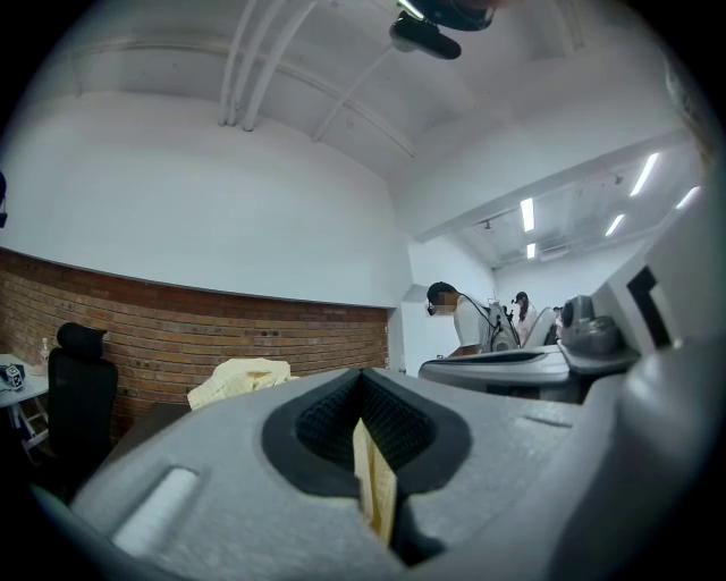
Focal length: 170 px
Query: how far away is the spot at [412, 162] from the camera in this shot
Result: The spot at [412, 162] sits about 177.0 cm away.
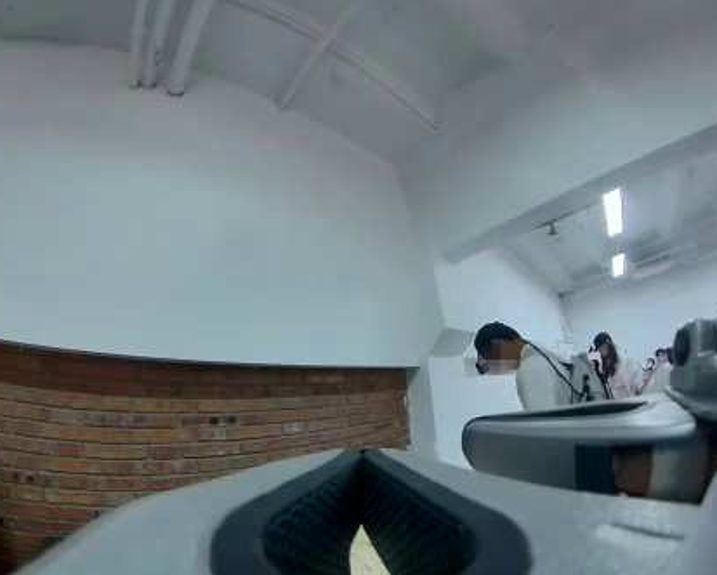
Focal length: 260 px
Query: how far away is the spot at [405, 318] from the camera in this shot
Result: The spot at [405, 318] sits about 161.6 cm away.
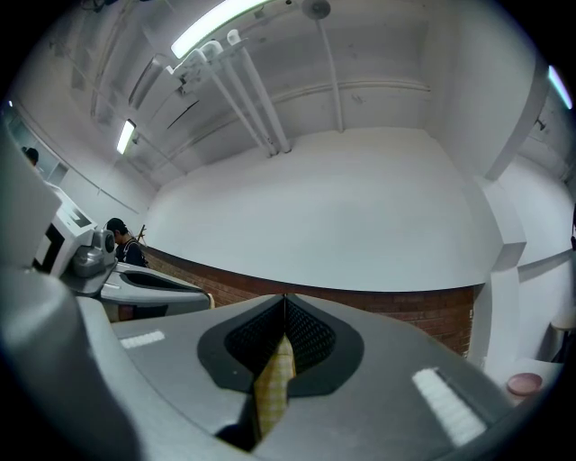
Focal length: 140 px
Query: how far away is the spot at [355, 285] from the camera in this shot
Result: The spot at [355, 285] sits about 71.2 cm away.
